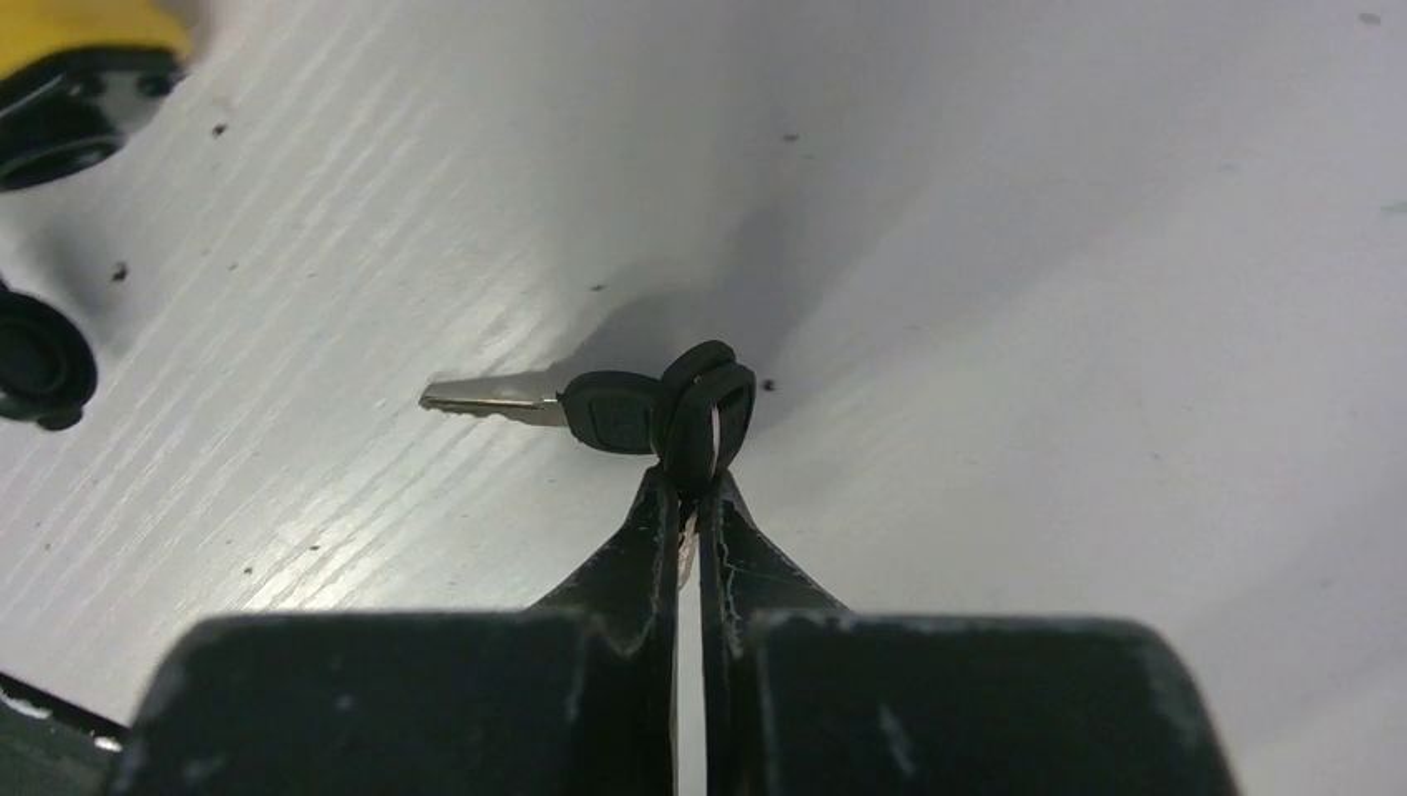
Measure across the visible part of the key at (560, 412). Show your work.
Actual size ≈ 4.4 cm
Endpoints: (448, 412), (651, 412)
Size in pixels = 651 - 448 = 203 px
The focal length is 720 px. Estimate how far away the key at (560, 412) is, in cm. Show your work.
Distance from the camera = focal length × actual size / size in pixels = 720 × 4.4 / 203 = 15.6 cm
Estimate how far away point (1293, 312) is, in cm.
15.6
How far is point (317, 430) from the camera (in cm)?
14.9
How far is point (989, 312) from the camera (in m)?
0.150
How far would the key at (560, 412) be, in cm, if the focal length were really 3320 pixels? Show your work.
Distance from the camera = focal length × actual size / size in pixels = 3320 × 4.4 / 203 = 72.0 cm
